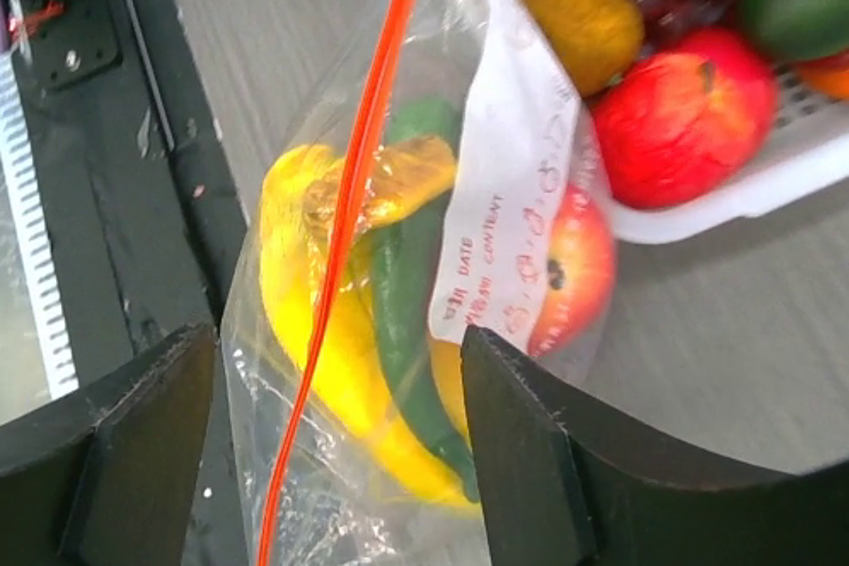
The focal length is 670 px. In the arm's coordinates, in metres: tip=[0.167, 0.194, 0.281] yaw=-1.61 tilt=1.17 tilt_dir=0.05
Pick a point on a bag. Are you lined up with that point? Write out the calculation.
Bag: pixel (433, 208)
Going straight down, the gripper lands at: (389, 383)
Offset right in the picture: about 0.019 m
Offset up in the picture: about 0.053 m
Picture right, in the arm's axes = (cos(yaw), sin(yaw)) = (cos(-1.61), sin(-1.61)) = (-0.039, -0.999)
Picture up, in the arm's axes = (-sin(yaw), cos(yaw)) = (0.999, -0.039)
Move = offset right * picture right + offset up * picture up = 0.019 * (-0.039, -0.999) + 0.053 * (0.999, -0.039) = (0.052, -0.021) m
Goal = tip + move = (0.167, 0.194) + (0.052, -0.021) = (0.219, 0.173) m
Distance to move = sqrt(0.052^2 + (-0.021)^2) = 0.056 m
Lined up (within 0.02 m)? 0.056 >= 0.02, so no
